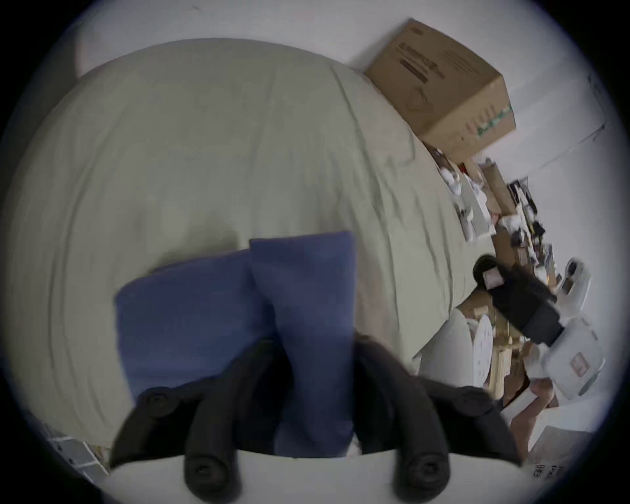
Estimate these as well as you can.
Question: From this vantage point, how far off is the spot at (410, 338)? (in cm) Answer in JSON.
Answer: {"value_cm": 26.4}

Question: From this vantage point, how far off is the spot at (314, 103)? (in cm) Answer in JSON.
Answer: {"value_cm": 34.1}

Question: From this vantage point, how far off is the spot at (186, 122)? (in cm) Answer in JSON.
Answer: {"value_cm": 19.6}

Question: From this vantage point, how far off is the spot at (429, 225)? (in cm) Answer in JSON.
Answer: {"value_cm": 37.9}

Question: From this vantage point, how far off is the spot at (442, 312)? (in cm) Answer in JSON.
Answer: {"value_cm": 32.7}

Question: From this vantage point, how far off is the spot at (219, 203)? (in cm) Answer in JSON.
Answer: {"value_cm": 19.1}

